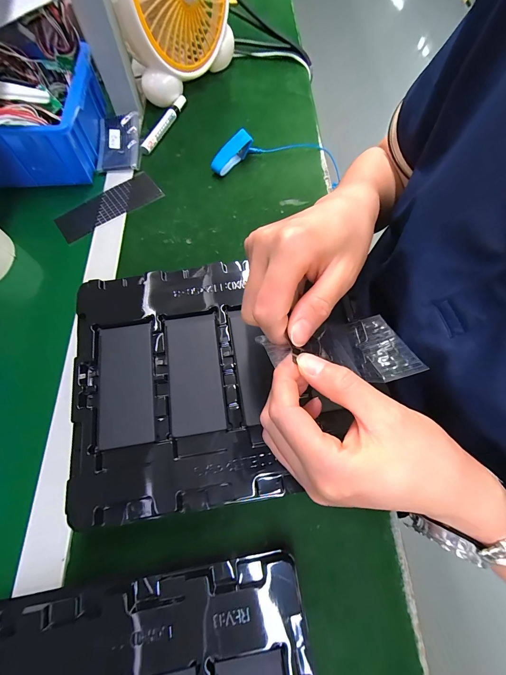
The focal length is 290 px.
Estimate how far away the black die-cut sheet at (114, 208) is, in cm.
41.4
